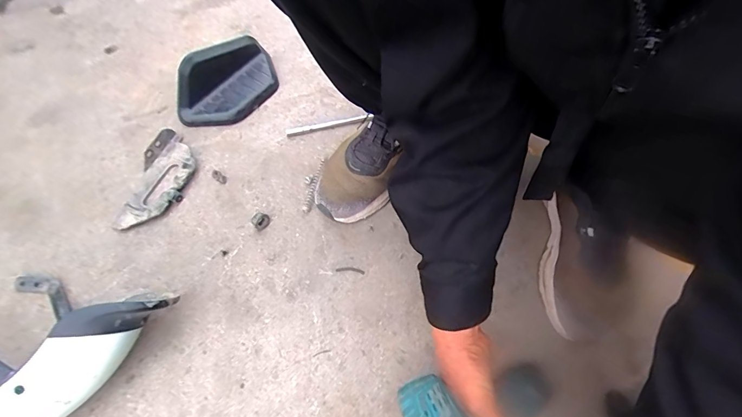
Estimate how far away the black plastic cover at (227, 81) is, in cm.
64.3
